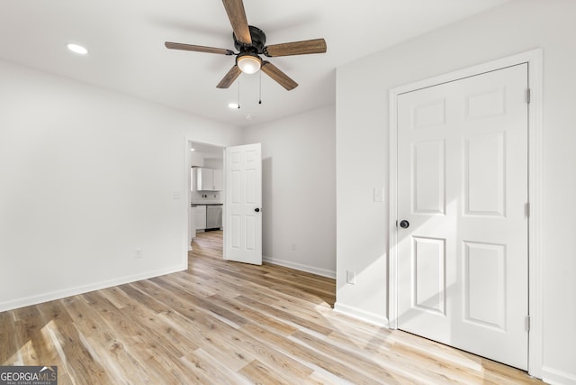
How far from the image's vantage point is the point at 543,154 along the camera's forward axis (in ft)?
5.39

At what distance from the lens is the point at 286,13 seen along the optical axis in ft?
6.25

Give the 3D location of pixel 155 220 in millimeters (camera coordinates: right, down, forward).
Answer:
(-2011, 423, 3764)

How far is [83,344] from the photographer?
1993 mm

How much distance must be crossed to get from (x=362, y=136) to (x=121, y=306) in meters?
3.12

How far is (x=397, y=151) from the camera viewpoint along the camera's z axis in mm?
2262

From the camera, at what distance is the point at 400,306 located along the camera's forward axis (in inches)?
87.4

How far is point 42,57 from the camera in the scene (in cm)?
254

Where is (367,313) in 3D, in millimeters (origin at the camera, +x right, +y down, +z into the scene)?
(773, 1170, 2410)

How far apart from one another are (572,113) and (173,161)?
434 centimetres

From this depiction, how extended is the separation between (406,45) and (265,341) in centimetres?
285

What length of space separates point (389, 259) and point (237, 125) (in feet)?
12.6

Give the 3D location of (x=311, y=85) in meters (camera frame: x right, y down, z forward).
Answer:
(0.30, -1.35, 3.13)

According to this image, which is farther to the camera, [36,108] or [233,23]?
[36,108]

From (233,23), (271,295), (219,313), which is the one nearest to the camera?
(233,23)

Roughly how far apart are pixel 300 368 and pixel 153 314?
5.43ft

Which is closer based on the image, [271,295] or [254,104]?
[271,295]

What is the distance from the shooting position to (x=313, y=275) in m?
3.86

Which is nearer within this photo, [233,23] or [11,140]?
[233,23]

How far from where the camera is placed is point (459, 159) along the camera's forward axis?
1.95m

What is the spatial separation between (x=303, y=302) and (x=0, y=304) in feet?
10.3

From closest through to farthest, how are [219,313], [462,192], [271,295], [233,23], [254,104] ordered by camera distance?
[233,23] < [462,192] < [219,313] < [271,295] < [254,104]

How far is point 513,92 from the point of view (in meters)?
1.75
